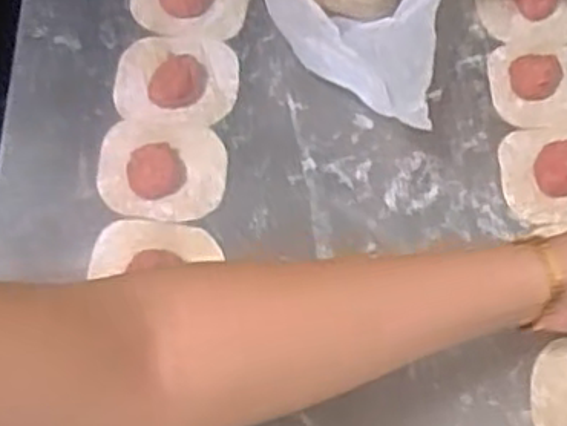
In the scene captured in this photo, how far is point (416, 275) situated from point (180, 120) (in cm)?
25.9

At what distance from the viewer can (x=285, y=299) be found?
38.5cm

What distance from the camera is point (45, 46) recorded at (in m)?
0.658

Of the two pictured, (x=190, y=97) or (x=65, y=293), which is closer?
(x=65, y=293)

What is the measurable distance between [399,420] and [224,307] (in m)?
0.208

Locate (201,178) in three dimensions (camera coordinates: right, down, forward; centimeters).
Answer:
(-5.4, -2.3, 61.2)

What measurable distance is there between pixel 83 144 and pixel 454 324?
29.8 cm

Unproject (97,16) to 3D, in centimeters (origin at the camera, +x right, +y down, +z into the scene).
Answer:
(-13.5, -14.3, 67.1)

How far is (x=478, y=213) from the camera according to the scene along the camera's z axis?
610 millimetres

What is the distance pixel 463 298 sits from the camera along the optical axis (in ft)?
1.438

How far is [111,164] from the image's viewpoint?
24.00 inches

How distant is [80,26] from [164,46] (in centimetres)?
6.6

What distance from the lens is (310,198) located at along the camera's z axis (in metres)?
0.610

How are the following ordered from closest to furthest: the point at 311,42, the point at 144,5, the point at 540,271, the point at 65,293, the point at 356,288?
the point at 65,293, the point at 356,288, the point at 540,271, the point at 311,42, the point at 144,5

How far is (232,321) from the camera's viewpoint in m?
0.373

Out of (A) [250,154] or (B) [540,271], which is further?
(A) [250,154]

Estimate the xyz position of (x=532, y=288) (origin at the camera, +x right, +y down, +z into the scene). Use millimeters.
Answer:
(123, 37, 455)

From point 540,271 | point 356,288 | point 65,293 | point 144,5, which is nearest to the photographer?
point 65,293

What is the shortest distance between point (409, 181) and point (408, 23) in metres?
0.104

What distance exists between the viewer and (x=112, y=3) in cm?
67.6

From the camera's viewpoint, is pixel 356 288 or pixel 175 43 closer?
pixel 356 288

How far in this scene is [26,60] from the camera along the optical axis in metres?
0.650

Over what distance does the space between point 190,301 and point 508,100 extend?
36.1cm
